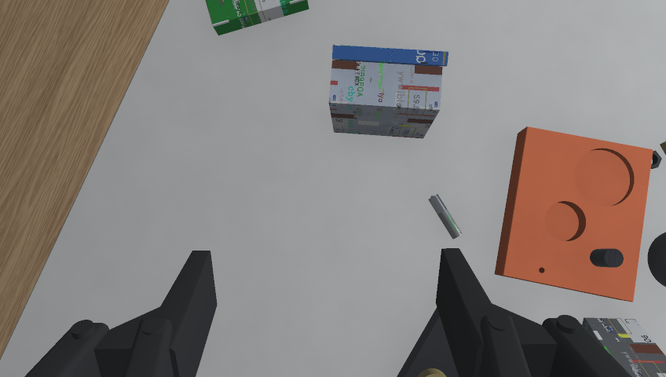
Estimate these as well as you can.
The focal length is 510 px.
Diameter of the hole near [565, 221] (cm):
4
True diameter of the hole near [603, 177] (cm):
5
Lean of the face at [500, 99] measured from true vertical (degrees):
90
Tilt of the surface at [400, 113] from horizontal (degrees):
90
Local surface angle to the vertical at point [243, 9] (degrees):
90
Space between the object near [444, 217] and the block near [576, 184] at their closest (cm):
4
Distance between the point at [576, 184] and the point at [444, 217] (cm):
12
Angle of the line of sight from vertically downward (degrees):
8
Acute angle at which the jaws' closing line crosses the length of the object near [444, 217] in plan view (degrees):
60
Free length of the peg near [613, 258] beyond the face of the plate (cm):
3
